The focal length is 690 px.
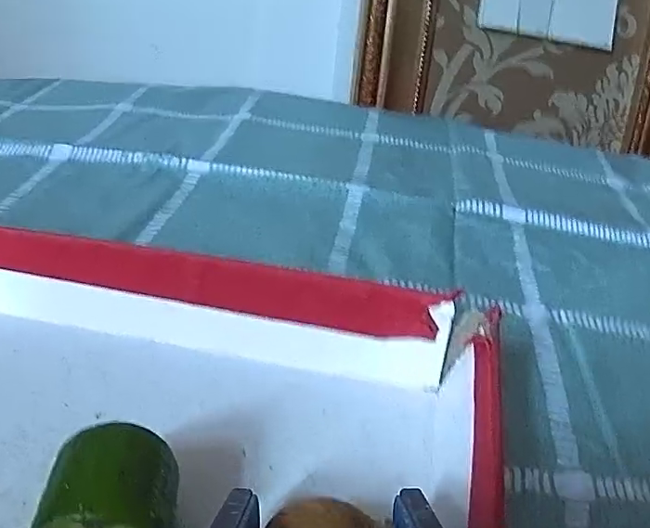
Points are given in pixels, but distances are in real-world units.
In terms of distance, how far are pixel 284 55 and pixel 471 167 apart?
42.6 centimetres

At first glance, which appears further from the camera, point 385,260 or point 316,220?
point 316,220

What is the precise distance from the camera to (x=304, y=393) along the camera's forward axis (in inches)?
8.61

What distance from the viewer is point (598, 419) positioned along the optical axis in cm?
22.5

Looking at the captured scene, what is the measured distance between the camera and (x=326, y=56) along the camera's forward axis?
2.614ft

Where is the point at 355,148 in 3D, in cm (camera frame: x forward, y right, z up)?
(43.8, 1.9, 7.3)

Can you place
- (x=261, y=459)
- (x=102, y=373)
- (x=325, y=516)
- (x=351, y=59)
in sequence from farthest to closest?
1. (x=351, y=59)
2. (x=102, y=373)
3. (x=261, y=459)
4. (x=325, y=516)

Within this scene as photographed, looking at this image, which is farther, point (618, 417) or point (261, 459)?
point (618, 417)

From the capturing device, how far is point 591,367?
25.4 centimetres

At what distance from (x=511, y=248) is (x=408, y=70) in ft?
1.436

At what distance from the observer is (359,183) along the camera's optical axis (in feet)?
1.277

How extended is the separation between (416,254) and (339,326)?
0.343 ft

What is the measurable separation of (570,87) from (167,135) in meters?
0.528

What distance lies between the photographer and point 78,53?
0.754 meters

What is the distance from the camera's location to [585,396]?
0.779 ft

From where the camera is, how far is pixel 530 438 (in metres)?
0.214

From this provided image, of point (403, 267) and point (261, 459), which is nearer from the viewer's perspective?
point (261, 459)

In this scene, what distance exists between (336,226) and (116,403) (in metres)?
0.162

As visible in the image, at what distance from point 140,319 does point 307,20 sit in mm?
622

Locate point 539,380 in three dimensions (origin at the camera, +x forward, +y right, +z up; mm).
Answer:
(244, 79, -42)

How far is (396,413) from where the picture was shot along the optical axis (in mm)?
214

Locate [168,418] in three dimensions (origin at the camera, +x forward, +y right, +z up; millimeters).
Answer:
(202, -47, -46)

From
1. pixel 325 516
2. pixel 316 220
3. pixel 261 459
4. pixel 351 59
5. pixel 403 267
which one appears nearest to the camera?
pixel 325 516
